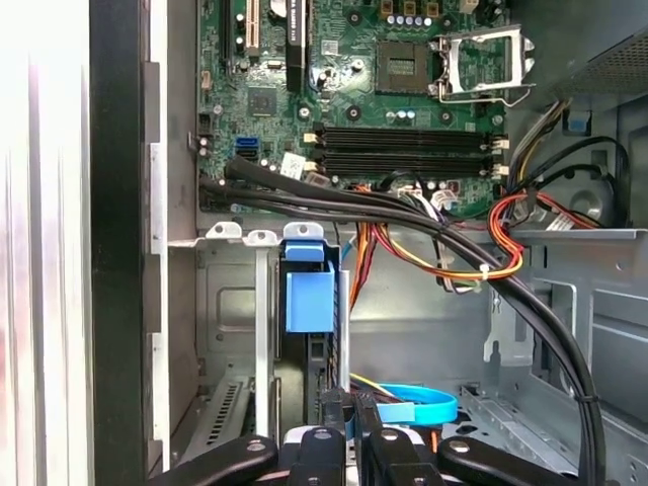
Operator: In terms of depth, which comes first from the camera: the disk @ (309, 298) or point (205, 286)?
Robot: the disk @ (309, 298)
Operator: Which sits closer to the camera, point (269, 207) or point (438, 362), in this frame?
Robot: point (269, 207)
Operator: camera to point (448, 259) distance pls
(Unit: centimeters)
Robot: about 27.5 centimetres
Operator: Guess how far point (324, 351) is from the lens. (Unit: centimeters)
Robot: about 18.2 centimetres
